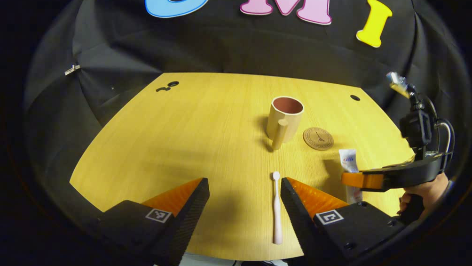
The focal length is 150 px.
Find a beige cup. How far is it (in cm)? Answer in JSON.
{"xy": [286, 106], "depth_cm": 38.1}
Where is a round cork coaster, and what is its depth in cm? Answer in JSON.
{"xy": [317, 137], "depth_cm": 38.2}
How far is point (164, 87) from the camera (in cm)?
56.9
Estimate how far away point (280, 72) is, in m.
0.650
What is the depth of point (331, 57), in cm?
56.4
